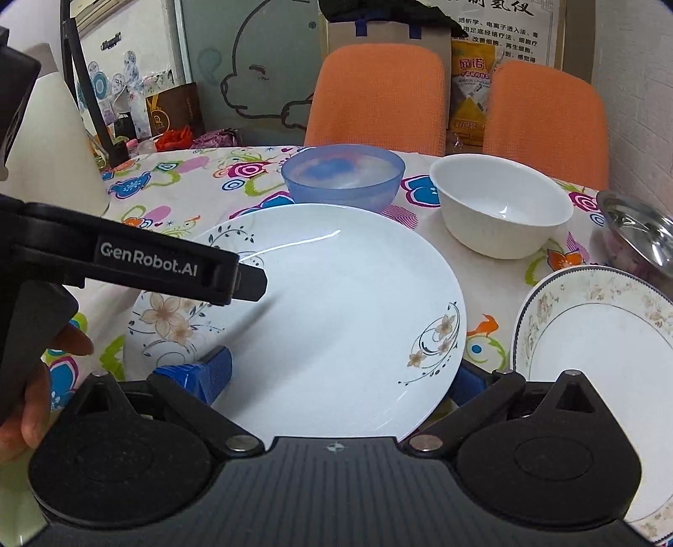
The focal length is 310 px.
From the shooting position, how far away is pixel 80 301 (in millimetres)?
198

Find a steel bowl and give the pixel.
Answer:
(639, 227)

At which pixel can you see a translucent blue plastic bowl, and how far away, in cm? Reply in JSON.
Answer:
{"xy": [343, 177], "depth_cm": 28.3}

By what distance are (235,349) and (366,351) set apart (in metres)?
0.071

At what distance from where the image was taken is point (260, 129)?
1.397 metres

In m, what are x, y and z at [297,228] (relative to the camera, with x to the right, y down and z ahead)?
(-0.028, -0.033, 0.213)

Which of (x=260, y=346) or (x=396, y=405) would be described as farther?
(x=260, y=346)

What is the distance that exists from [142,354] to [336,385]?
0.095 m

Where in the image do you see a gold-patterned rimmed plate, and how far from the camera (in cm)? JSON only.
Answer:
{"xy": [602, 349], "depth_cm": 14.0}

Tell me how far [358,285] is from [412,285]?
0.034 metres

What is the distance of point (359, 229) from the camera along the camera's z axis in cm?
20.3

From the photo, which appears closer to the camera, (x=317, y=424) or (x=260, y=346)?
(x=317, y=424)

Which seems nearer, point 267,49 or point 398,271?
point 398,271

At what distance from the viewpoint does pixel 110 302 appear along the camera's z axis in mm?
198

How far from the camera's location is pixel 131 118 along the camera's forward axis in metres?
1.520

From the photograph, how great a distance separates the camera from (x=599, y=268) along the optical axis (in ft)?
0.496

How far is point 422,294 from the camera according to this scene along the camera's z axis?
0.522 feet

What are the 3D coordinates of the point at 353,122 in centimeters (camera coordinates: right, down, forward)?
(3.9, -38.9, 73.0)

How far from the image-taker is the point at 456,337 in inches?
4.76

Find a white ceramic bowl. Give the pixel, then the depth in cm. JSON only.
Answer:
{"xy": [501, 206], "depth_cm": 24.8}

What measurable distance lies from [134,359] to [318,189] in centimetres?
16.0
